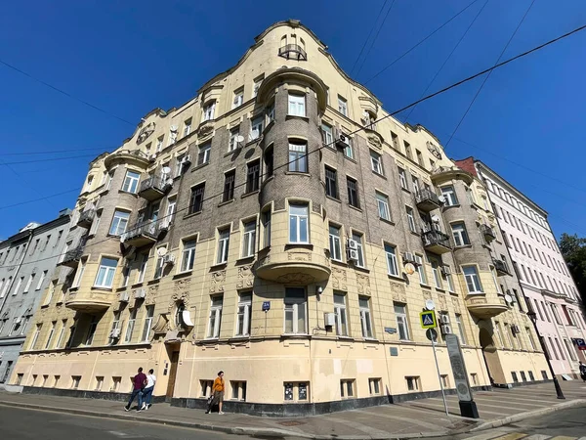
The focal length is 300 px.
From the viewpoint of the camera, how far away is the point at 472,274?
78.1ft

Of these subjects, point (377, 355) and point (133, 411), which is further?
point (377, 355)

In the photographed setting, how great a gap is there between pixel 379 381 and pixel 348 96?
20.5 meters

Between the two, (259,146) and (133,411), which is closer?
(133,411)

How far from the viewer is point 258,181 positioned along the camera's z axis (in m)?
17.7

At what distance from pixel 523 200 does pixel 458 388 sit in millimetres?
46392

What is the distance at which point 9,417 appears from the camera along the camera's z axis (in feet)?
34.8

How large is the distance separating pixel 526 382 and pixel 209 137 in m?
31.1

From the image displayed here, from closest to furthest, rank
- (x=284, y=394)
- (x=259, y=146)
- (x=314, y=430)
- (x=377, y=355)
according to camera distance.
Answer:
(x=314, y=430)
(x=284, y=394)
(x=377, y=355)
(x=259, y=146)

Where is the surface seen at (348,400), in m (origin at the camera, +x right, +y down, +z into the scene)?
(2.41, 7.88, 13.21)

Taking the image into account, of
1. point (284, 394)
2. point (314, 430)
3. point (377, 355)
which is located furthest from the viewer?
point (377, 355)

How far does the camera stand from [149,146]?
28938 mm

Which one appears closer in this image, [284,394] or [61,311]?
[284,394]

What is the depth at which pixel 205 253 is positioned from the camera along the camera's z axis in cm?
1758

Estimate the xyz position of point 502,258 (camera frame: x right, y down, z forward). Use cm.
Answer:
(2168, 399, 3125)

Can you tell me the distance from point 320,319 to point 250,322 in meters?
3.29

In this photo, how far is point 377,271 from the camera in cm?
1775

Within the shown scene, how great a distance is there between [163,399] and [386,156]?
21.9 m

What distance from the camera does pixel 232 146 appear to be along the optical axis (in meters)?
21.2

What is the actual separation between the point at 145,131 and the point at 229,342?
25.7 metres

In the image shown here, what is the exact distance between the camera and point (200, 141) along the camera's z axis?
2325cm

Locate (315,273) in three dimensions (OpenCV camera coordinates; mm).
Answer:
(1064, 2468, 14000)

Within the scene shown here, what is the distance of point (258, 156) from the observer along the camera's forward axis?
60.9 ft
